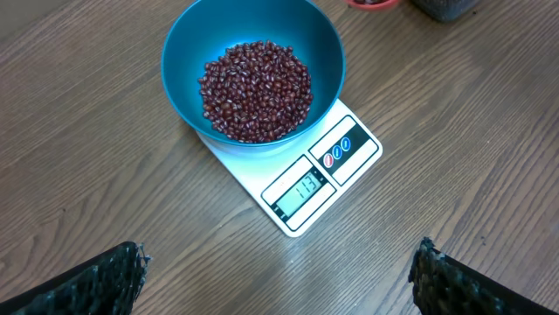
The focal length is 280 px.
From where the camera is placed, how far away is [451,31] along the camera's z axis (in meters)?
0.40

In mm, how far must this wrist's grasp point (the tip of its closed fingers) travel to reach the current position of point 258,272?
227

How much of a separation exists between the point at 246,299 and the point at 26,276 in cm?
23.0

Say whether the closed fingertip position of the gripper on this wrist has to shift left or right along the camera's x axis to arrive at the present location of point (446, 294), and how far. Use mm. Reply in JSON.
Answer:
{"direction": "right", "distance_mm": 47}

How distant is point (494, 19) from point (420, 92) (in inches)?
6.89

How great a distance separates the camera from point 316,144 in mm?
321

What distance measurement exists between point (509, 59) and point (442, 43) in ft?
0.31

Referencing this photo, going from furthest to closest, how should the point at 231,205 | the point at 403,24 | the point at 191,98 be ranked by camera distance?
the point at 403,24
the point at 231,205
the point at 191,98

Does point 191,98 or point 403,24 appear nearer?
point 191,98

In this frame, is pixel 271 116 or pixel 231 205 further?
pixel 231 205

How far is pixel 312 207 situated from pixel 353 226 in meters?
0.05

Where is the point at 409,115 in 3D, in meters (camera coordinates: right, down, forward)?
(0.163, -0.055, 0.361)

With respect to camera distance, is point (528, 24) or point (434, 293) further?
point (528, 24)

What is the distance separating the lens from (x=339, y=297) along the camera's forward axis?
30.0 centimetres

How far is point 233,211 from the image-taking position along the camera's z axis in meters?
0.32

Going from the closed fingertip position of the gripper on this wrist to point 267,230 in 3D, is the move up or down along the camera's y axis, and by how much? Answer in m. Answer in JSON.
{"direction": "down", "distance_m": 0.046}

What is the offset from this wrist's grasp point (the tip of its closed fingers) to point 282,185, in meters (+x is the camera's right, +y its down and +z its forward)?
(0.002, -0.005, 0.213)

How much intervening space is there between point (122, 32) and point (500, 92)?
20.13 inches

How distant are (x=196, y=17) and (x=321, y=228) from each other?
255 mm

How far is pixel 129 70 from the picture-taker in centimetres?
36.2

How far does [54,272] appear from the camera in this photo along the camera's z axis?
0.29m

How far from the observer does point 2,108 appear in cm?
34.2

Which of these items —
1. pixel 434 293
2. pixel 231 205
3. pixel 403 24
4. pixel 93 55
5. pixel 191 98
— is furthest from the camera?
pixel 403 24

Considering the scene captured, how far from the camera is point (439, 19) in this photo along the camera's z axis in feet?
1.29

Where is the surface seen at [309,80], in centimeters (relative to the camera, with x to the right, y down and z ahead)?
(3.1, -8.6, 31.3)

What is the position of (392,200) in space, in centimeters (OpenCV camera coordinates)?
(13.0, 5.0, 33.0)

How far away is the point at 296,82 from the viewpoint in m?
0.31
